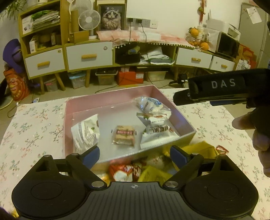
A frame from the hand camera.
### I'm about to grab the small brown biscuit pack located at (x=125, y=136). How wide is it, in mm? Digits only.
41

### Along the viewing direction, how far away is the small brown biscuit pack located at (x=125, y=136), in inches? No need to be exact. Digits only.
10

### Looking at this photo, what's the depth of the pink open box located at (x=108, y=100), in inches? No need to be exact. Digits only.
14

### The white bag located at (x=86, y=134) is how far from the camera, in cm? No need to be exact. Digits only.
22

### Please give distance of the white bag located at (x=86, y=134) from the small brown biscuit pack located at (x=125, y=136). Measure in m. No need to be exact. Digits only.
0.08

